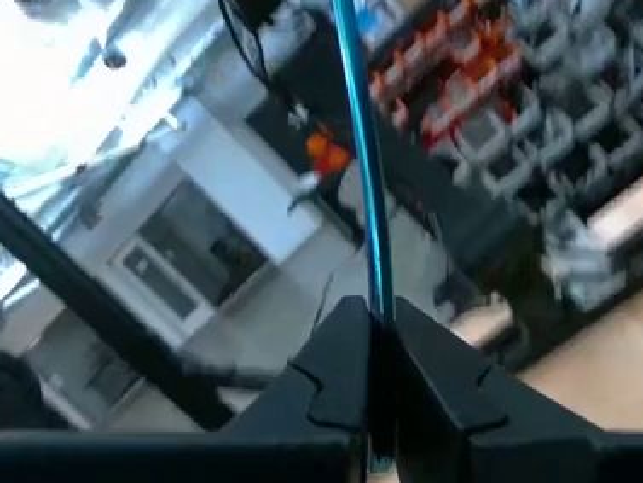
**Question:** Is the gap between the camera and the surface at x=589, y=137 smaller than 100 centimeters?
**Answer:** No

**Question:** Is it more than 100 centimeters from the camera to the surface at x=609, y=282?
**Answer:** No

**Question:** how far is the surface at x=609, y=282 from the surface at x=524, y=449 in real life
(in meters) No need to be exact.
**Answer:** 0.55 meters

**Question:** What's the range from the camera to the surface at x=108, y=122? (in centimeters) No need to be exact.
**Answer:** 482 centimeters

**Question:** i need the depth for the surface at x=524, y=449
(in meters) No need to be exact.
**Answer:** 0.05 meters

